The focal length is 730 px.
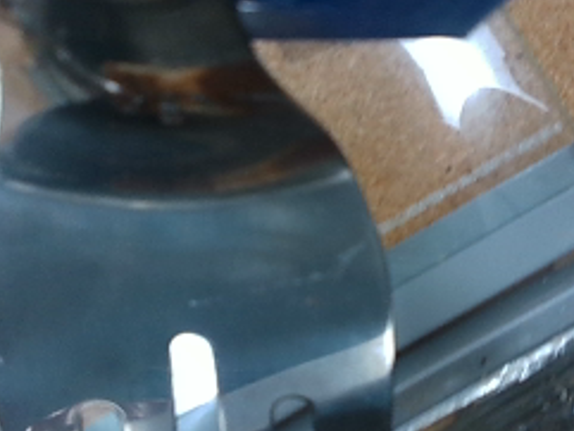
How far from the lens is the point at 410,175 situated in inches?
9.63

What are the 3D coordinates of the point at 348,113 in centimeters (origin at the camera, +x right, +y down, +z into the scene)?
(2.0, -3.4, 24.0)

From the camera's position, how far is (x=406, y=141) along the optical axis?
243 mm

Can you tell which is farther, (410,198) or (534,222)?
(410,198)

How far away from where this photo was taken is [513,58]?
0.242 m

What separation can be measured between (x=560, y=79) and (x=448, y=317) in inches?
4.42

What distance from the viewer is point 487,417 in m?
0.167

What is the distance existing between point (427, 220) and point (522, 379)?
1.76 inches

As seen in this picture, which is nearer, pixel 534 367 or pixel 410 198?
pixel 534 367

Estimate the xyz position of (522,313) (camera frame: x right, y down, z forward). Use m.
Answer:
(0.054, 0.022, 0.167)

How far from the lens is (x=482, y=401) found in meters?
0.164

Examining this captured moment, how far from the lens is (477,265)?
0.578 feet

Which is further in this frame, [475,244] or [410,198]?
[410,198]

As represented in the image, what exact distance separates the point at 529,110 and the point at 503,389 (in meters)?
0.115

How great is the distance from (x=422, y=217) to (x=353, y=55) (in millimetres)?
76

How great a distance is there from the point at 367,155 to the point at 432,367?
93mm

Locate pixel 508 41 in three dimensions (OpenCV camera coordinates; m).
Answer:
(0.073, -0.057, 0.241)

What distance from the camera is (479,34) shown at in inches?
9.44

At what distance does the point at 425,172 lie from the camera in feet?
0.803

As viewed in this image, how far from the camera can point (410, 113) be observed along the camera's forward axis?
0.242m

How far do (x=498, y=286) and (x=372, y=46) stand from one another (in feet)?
0.323
